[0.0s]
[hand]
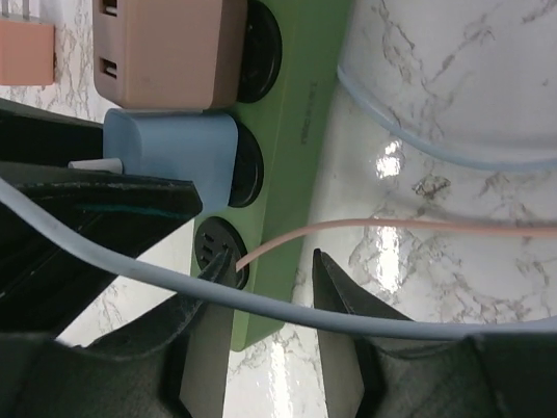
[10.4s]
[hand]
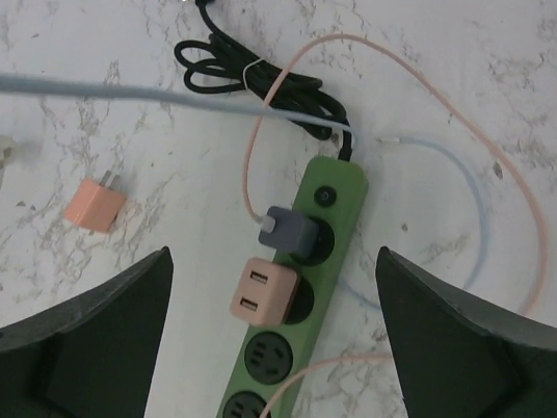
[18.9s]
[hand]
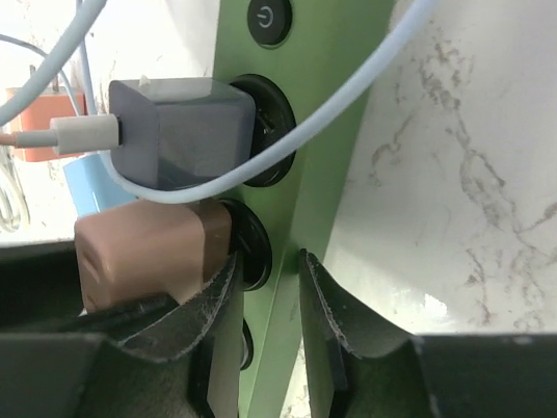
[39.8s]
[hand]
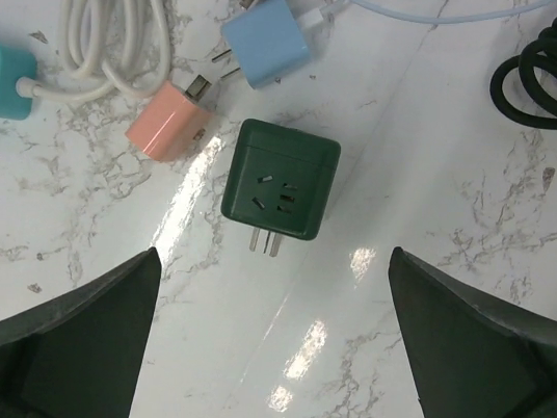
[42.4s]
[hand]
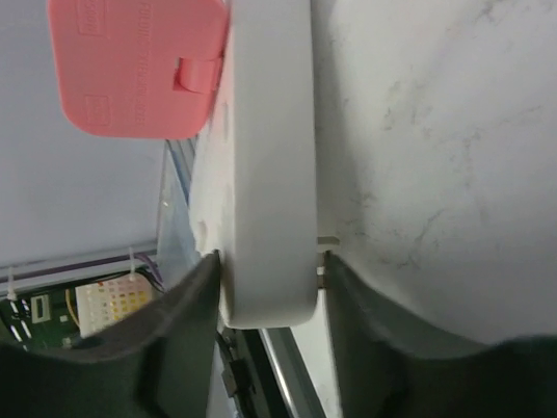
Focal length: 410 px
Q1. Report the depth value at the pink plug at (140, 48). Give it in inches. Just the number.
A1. 5.4

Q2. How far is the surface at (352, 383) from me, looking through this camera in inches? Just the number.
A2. 3.5

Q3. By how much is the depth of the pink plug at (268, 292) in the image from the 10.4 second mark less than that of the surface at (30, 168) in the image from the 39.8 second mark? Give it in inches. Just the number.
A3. 1.6

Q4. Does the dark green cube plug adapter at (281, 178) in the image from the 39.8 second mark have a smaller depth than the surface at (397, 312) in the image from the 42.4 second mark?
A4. no

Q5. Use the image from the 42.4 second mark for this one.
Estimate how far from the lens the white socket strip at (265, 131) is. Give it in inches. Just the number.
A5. 5.5

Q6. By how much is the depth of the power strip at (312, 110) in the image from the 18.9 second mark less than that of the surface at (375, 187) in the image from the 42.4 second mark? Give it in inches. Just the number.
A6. 0.8

